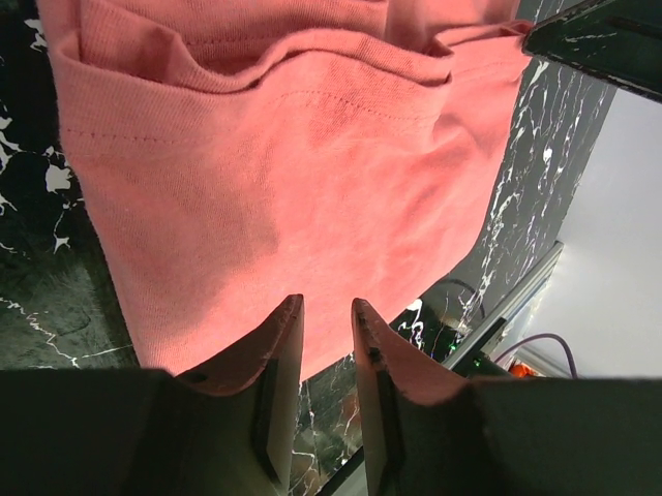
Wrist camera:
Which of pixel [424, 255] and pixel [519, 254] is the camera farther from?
pixel [519, 254]

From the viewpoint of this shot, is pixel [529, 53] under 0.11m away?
No.

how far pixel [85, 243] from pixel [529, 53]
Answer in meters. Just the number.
0.220

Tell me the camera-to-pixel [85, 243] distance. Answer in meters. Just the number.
0.125

